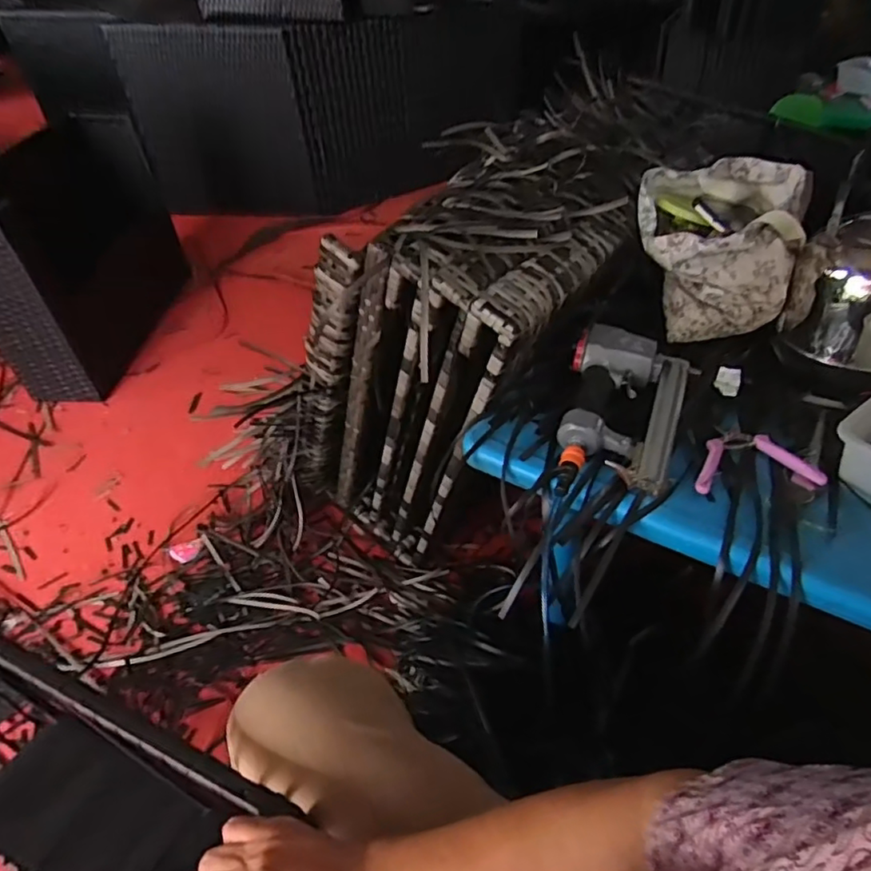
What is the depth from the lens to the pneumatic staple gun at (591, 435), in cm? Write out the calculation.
Edges: (600, 323), (567, 473)
Physical size across the view ≈ 18.9 cm
Size in the image = √((600 - 567)² + (473 - 323)²) = 154 px
Focal length ≈ 590 px
Depth = focal length · physical size / size in the image = 590 · 18.9 / 154 = 72.4 cm
